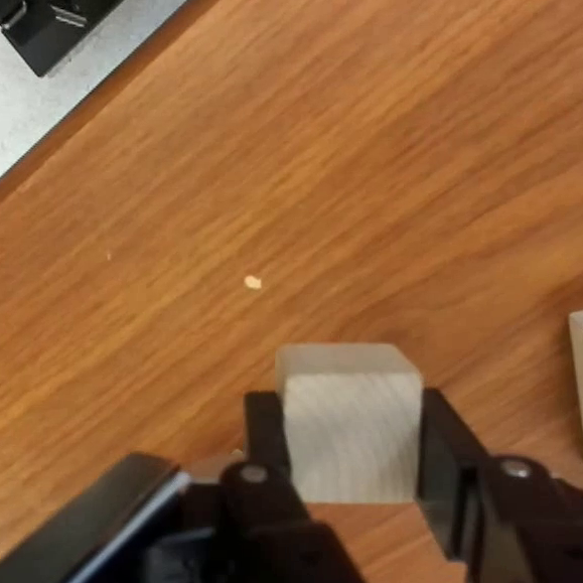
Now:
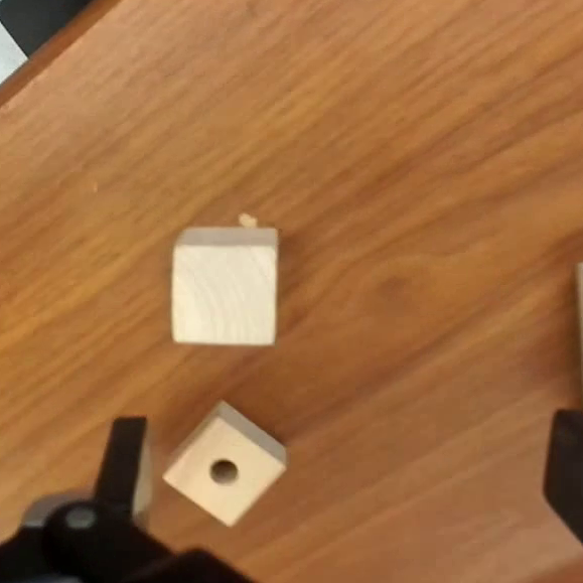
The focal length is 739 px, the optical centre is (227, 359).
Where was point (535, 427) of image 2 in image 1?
hidden
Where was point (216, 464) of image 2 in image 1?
hidden
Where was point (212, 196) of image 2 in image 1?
[219, 261]
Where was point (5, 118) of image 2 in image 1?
[23, 197]
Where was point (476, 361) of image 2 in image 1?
[475, 405]
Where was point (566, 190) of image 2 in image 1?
[554, 245]
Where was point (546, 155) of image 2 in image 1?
[533, 213]
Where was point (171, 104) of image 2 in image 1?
[177, 179]
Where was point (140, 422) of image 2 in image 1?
moved
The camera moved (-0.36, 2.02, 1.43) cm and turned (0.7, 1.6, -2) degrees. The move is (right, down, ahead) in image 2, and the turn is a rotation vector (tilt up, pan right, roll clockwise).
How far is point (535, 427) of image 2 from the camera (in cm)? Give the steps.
Match in image 1: hidden, so can't triangulate
Estimated depth ≈ 24.0 cm
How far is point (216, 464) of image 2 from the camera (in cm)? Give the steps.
Match in image 1: hidden, so can't triangulate
Estimated depth ≈ 24.5 cm
